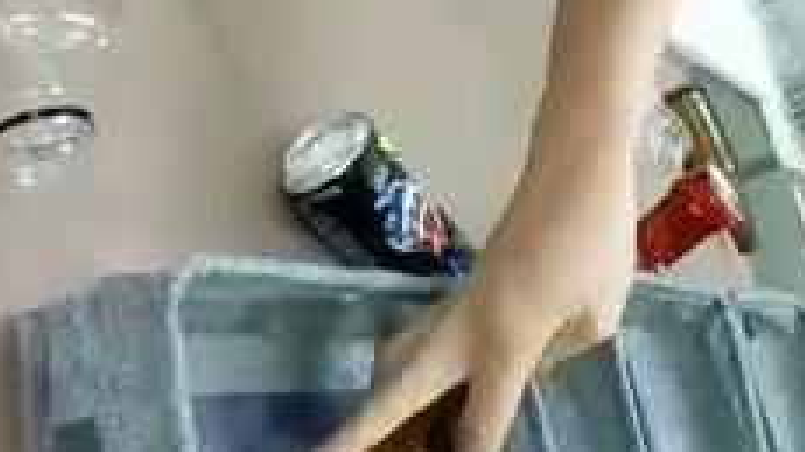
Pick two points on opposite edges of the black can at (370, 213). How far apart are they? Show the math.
Physical span ≈ 5.8 cm
Edges: (328, 248), (412, 180)
Span in pixels = √((412 − 328)² + (248 − 180)²) = 108 px
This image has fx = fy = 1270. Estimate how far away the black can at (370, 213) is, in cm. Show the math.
Distance from the camera = focal length × physical span / span in pixels = 1270 × 5.8 / 108 = 68.2 cm
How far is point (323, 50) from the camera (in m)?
0.753
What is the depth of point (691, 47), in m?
1.549
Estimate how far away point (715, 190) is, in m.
0.976
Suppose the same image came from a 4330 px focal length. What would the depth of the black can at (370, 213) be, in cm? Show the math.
Distance from the camera = focal length × physical span / span in pixels = 4330 × 5.8 / 108 = 232.5 cm
